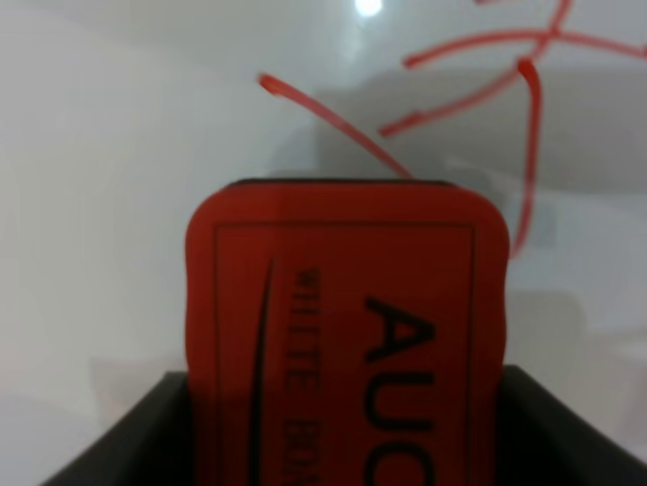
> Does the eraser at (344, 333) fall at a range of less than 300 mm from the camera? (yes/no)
Yes
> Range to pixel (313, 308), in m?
0.118 m
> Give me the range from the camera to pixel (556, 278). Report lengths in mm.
179 mm
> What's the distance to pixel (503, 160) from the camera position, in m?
0.169 m
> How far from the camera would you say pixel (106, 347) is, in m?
0.194 m
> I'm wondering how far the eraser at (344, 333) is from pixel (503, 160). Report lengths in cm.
7.9 cm
